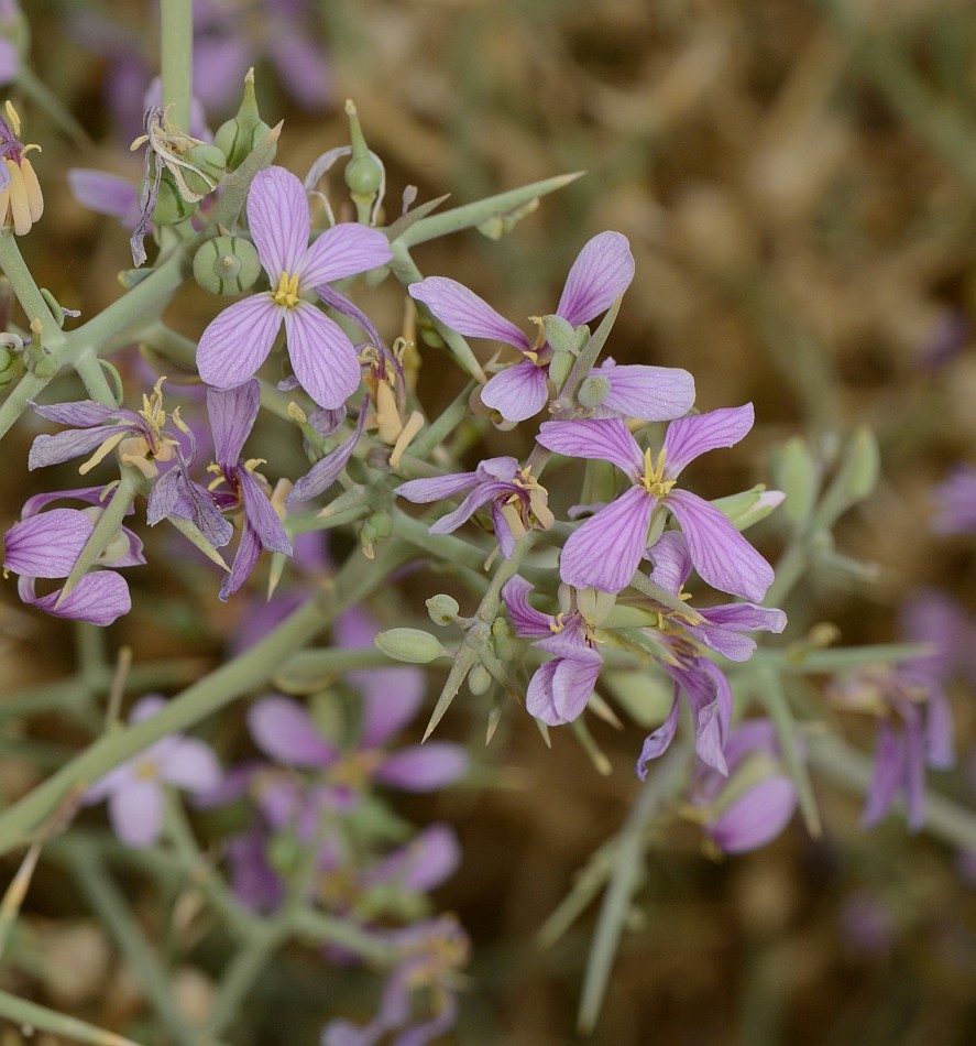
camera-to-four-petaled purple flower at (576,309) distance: 15 centimeters
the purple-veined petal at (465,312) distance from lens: 15 centimeters
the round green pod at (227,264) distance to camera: 15 centimeters
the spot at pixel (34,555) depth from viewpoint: 15 centimeters
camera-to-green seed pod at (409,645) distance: 15 centimeters
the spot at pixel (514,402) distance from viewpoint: 15 centimeters
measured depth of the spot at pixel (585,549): 14 centimeters
